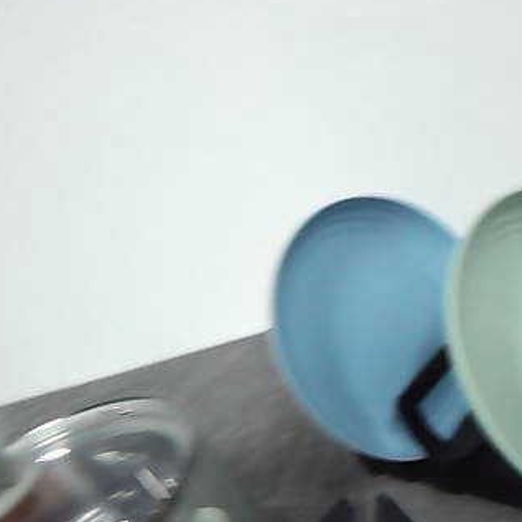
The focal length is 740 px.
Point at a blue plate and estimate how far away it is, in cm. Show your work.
Pixel: (364, 270)
Edges: (345, 443), (373, 197)
Span in pixels = sqrt((373 - 345)^2 + (443 - 197)^2) = 248 px
Real span: about 18.6 cm
Depth = focal length * real span / span in pixels = 740 * 18.6 / 248 = 55.5 cm
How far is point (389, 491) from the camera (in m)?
0.556
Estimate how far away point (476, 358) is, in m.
0.404
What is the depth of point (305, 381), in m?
0.510
